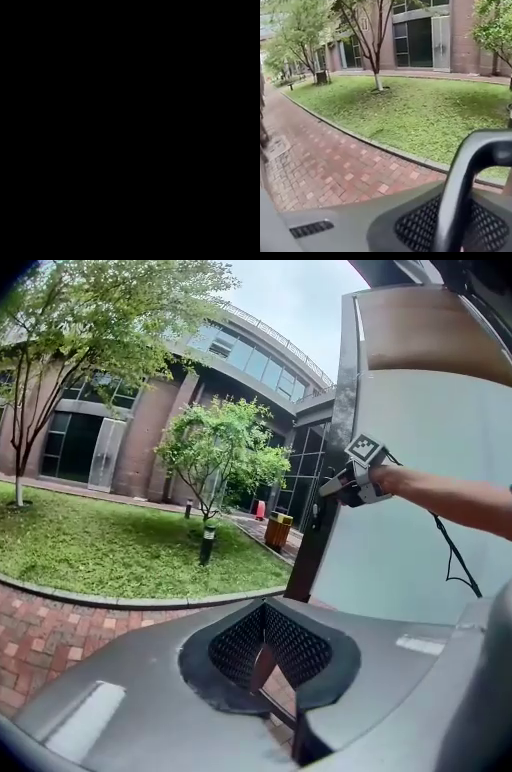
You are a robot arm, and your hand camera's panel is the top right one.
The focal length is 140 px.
The distance from the camera to the point at <506, 86> is 2.9 meters.
The distance from the camera to the point at <338, 172> is 1.9 meters.
The distance from the camera to the point at <459, 65> is 5.2 meters.
The distance from the camera to the point at <426, 135> is 2.0 meters.
The distance from the camera to the point at <393, 136> is 2.2 meters.
The distance from the camera to the point at <408, 52> is 6.9 meters.
